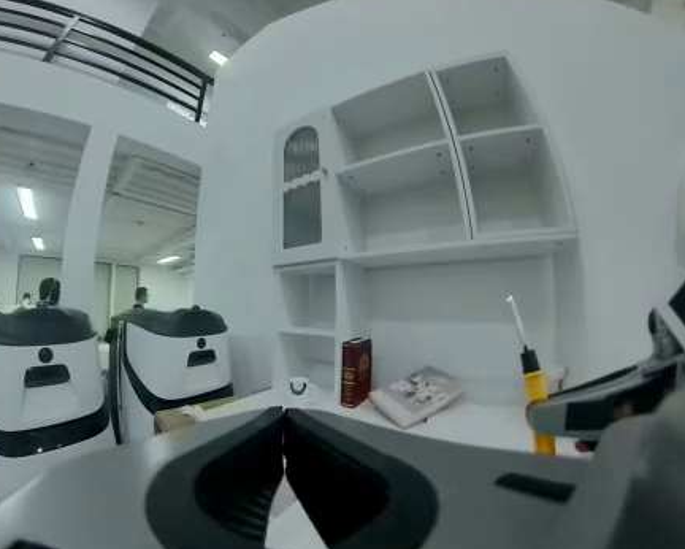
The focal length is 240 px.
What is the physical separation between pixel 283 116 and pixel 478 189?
1249 mm

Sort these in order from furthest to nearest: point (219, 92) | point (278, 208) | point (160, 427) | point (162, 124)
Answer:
point (219, 92) > point (162, 124) > point (278, 208) > point (160, 427)

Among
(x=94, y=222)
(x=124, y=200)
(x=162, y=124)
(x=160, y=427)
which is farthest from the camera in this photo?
(x=124, y=200)

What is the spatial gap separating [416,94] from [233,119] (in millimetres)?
1594

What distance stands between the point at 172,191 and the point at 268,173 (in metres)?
2.082

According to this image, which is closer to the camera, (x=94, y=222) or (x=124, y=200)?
(x=94, y=222)

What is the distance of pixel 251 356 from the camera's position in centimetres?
133.9

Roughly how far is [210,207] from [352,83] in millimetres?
1384

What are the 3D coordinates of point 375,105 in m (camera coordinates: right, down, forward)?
(0.162, -0.696, 0.911)

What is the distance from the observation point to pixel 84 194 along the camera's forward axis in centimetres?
100.2

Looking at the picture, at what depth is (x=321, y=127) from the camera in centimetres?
91.3

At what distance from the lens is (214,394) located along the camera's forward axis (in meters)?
1.031

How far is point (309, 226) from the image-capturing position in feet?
2.902

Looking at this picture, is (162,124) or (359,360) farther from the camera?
(162,124)

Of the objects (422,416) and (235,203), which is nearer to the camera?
(422,416)

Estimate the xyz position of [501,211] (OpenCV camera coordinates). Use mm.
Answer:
(574, -223, 814)

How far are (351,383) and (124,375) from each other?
1073mm

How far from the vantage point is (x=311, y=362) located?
1094mm

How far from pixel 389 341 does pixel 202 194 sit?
1929 millimetres

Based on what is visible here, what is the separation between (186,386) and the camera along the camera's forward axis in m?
0.883

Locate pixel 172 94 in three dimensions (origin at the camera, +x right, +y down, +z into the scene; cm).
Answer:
(-166.7, -198.4, 179.4)

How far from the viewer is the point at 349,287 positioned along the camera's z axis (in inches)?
34.68

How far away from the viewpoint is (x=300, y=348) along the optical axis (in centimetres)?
103.8
